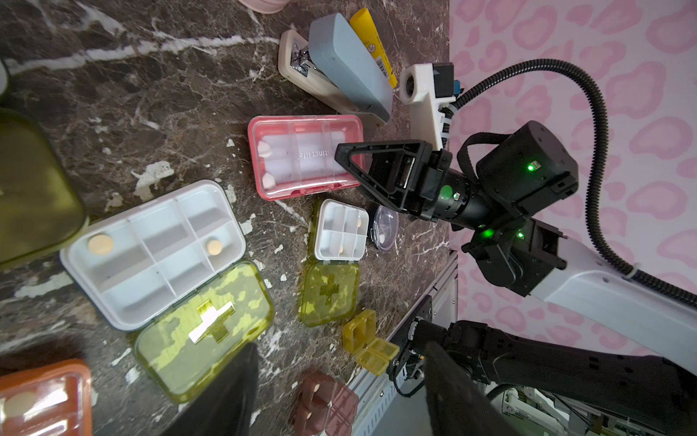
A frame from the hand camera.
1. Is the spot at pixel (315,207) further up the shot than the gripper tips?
Yes
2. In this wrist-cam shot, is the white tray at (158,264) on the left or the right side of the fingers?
Left
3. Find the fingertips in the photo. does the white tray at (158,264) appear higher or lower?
Higher
